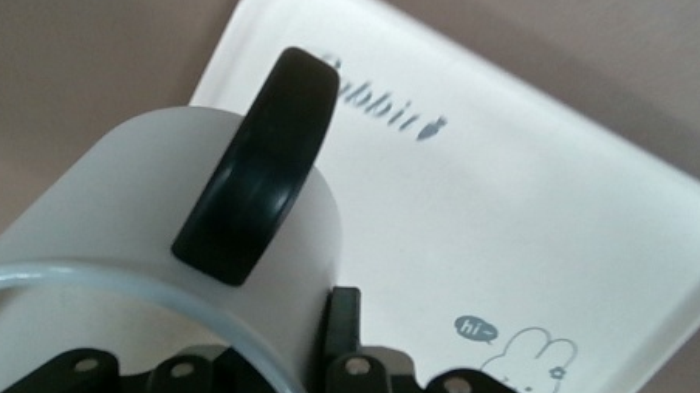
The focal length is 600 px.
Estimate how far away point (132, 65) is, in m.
0.291
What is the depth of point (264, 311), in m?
0.112
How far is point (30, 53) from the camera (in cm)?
28.8
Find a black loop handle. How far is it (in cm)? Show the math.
Pixel: (251, 191)
Endpoints: (205, 272), (323, 63)
Size in the image = sqrt((323 - 205)**2 + (272 - 63)**2) = 240 px
Actual size ~ 4.3 cm
Distance = focal length * actual size / size in the image = 600 * 4.3 / 240 = 10.8 cm
